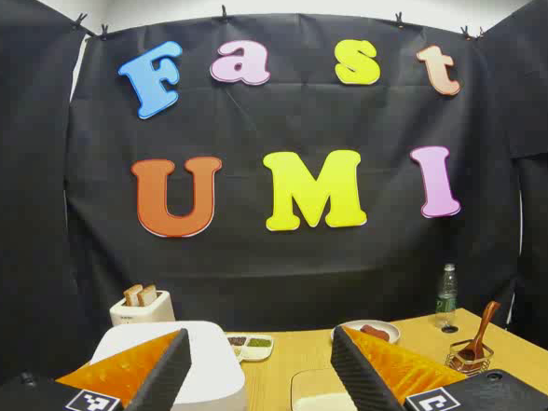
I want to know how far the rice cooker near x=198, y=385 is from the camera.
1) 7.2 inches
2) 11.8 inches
2

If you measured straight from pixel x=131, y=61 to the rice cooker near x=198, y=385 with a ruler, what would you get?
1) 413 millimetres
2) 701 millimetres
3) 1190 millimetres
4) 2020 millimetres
3

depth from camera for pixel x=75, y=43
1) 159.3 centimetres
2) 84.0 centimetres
2

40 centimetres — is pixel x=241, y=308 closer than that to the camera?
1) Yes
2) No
2

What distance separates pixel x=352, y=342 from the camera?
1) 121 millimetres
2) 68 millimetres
1

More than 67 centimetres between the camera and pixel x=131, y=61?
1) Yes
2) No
1

